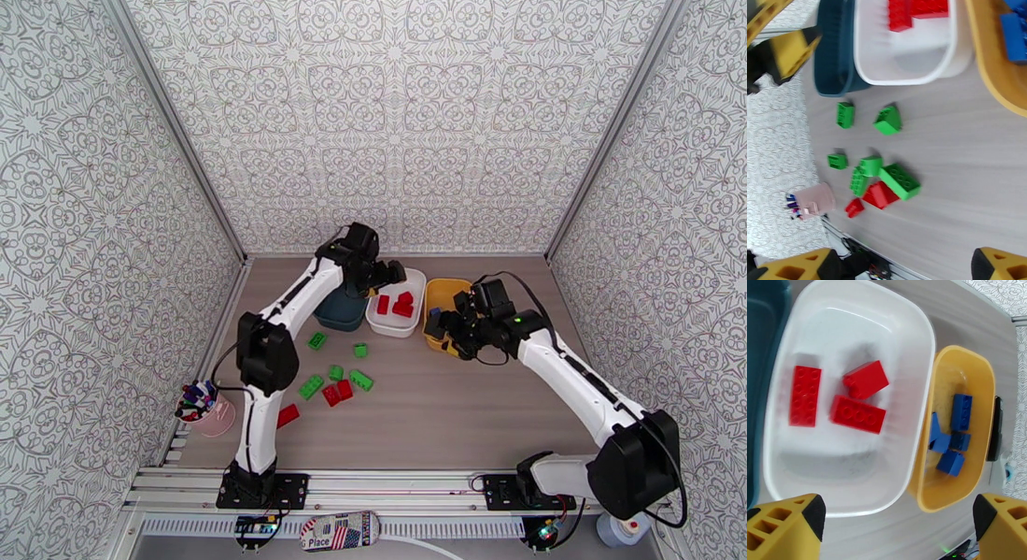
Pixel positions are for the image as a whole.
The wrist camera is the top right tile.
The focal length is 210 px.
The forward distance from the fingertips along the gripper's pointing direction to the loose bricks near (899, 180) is 8.5 in.
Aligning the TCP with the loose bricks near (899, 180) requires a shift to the left.
